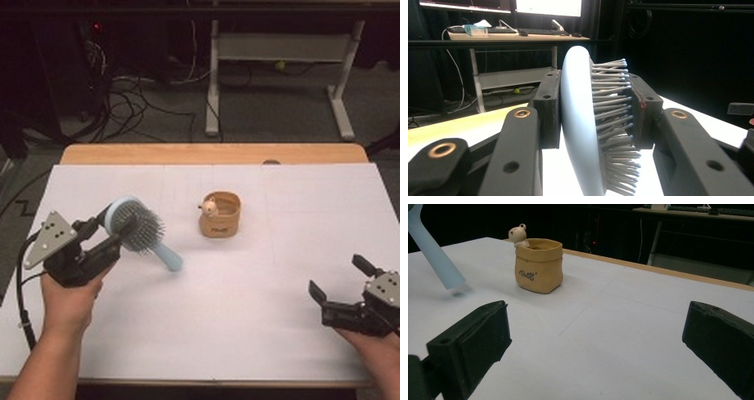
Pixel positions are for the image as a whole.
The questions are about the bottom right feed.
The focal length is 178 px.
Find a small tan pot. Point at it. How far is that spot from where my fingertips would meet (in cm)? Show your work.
Where the fingertips would meet: pixel (594, 312), depth ≈ 11.2 cm
Small tan pot: pixel (539, 265), depth ≈ 27.8 cm
Forward = object depth - fingertip depth = 27.8 - 11.2 = 16.6 cm
Right of the fingertips ≈ -7.3 cm
Down from the fingertips ≈ -6.3 cm
Distance = √(forward² + right² + down²) = √(16.6² + (-7.3)² + (-6.3)²) = 19.2 cm
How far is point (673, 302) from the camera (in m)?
0.294
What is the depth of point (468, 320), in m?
0.068
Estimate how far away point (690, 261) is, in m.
1.486
